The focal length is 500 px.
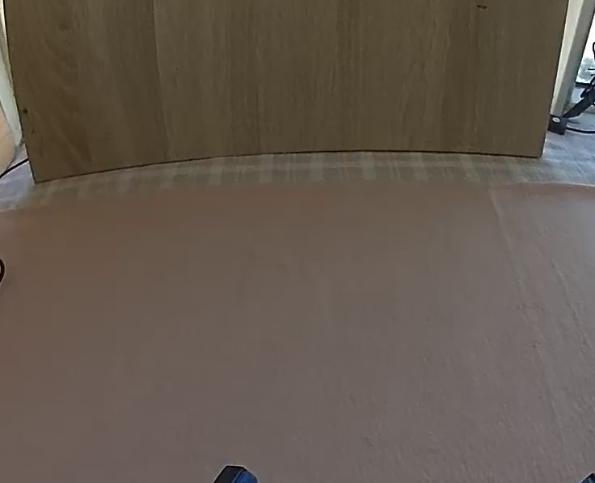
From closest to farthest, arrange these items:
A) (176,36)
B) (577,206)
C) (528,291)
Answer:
(528,291) → (577,206) → (176,36)

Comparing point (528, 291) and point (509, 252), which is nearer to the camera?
point (528, 291)

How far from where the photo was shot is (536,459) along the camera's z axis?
23.9cm

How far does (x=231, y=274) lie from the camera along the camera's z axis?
1.233 feet

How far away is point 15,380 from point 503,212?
419 millimetres

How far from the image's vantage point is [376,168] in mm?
469

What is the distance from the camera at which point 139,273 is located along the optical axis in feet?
1.274

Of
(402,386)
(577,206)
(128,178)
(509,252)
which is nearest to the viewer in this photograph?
(402,386)

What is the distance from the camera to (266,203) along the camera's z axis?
0.437 meters

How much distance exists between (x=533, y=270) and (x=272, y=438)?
233 mm

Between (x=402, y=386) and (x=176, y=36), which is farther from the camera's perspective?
(x=176, y=36)

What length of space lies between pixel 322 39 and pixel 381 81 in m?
0.069

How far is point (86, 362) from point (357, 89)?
33.0 centimetres

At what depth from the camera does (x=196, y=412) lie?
289 mm

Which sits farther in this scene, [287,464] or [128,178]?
[128,178]

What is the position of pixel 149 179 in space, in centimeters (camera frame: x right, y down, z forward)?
(-15.1, -6.6, 49.0)

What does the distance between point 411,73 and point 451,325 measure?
25.2 centimetres

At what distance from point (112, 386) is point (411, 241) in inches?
9.71

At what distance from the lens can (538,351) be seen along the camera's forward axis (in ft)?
0.968

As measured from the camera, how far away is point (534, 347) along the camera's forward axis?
11.73 inches

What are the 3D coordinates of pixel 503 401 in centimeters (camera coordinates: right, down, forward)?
(12.3, 9.6, 27.1)

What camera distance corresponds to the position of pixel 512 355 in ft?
0.969

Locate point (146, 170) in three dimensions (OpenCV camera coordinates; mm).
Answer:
(-159, -77, 505)
